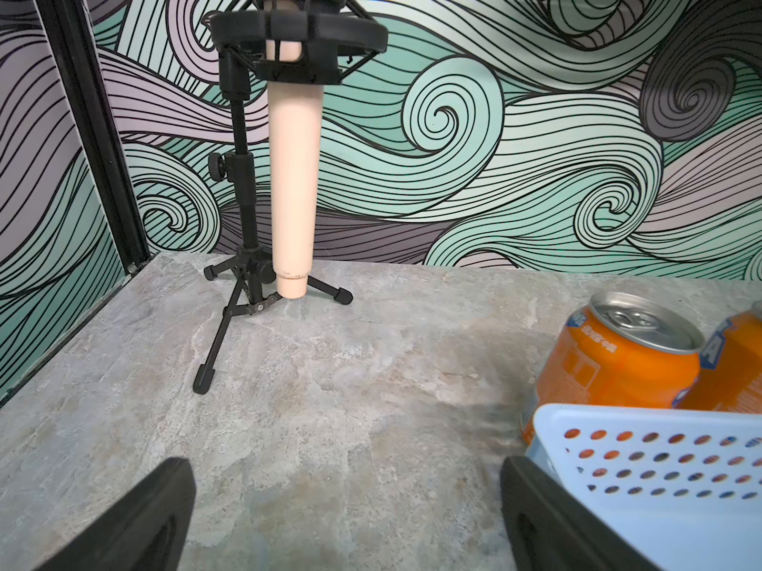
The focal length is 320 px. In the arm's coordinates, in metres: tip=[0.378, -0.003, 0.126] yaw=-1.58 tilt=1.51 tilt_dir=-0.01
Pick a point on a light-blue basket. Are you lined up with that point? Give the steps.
Light-blue basket: at (685, 458)
Going straight down, the gripper lands: below the image
Offset right in the image ≈ 0.199 m
Offset up in the image ≈ 0.057 m
Image right, in the arm's axes = (cos(yaw), sin(yaw)) = (cos(-1.58), sin(-1.58)) = (-0.009, -1.000)
Image up, in the arm's axes = (-sin(yaw), cos(yaw)) = (1.000, -0.009)
Move = offset right * image right + offset up * image up = 0.199 * (-0.009, -1.000) + 0.057 * (1.000, -0.009) = (0.055, -0.200) m
New position = tip + move = (0.378, -0.003) + (0.055, -0.200) = (0.433, -0.203) m
Distance to move = sqrt(0.055^2 + (-0.200)^2) = 0.207 m
Lined up (within 0.02 m)? 0.207 >= 0.02, so no
